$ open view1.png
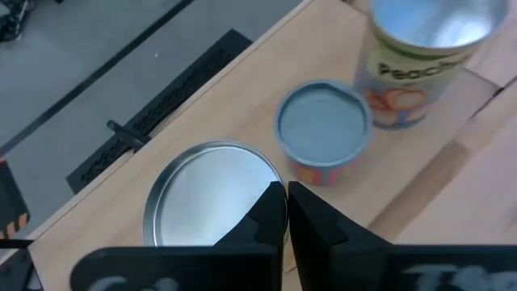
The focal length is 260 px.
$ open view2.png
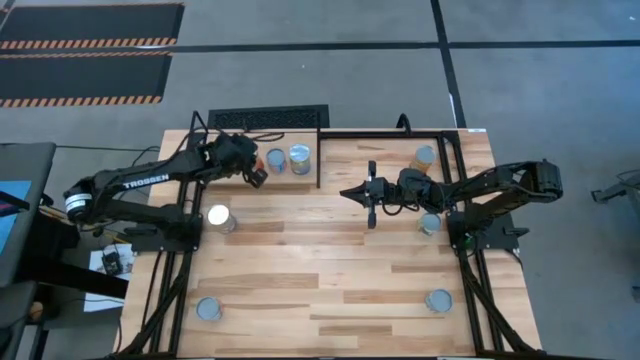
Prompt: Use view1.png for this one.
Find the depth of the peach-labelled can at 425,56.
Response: I'd estimate 14.1 centimetres.

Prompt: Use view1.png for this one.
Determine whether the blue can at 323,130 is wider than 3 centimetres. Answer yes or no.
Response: Yes

